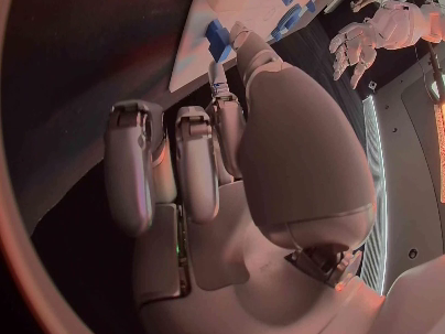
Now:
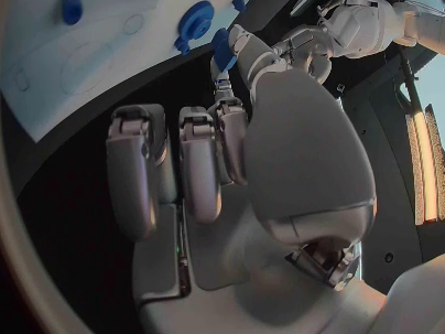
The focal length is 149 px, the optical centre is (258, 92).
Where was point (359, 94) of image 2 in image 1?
[391, 92]
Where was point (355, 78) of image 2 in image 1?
[387, 76]
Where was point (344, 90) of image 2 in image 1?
[375, 88]
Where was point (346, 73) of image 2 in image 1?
[378, 70]
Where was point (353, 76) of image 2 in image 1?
[385, 74]
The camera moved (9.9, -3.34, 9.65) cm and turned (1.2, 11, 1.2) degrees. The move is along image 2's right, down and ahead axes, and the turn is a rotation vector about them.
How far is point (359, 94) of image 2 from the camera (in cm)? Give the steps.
In image 1: (391, 92)
Lens distortion: too large to triangulate
Estimated depth ~ 248.7 cm
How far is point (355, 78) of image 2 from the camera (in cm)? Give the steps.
In image 1: (387, 76)
Lens distortion: too large to triangulate
Estimated depth ~ 271.7 cm
